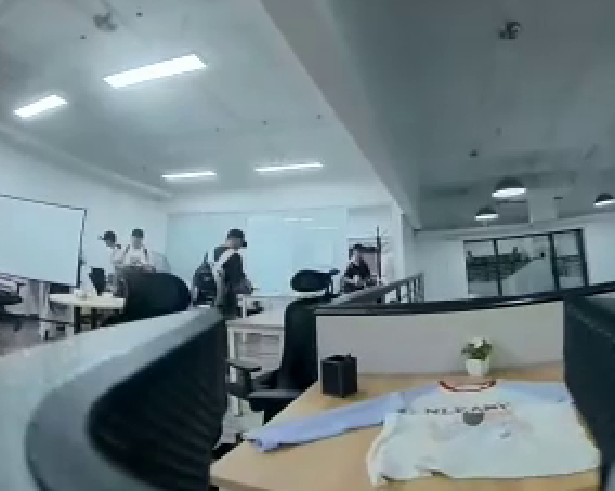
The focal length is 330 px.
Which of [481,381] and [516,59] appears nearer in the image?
[481,381]

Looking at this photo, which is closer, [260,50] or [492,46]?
[492,46]

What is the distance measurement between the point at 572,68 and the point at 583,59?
0.660 ft

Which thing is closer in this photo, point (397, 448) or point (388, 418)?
point (397, 448)

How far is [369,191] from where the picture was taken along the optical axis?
5.99 metres

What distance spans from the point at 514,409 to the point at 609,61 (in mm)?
4392

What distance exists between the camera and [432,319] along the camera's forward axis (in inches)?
49.40

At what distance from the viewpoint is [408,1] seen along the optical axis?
7.641 feet

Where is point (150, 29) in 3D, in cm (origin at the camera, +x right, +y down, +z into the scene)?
(-188.8, -222.6, 310.2)

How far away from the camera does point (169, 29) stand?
308.8 cm

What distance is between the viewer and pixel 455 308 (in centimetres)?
122.6

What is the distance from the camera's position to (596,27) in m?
2.02

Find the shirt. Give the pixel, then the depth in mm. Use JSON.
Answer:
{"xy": [477, 433], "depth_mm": 690}

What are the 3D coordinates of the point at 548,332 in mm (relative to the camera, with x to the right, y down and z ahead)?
(897, 396, 1079)

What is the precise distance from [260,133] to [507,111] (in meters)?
4.13

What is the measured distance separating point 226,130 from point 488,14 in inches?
178.15

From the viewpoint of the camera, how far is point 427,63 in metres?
3.19

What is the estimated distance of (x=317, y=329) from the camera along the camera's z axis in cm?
142.5
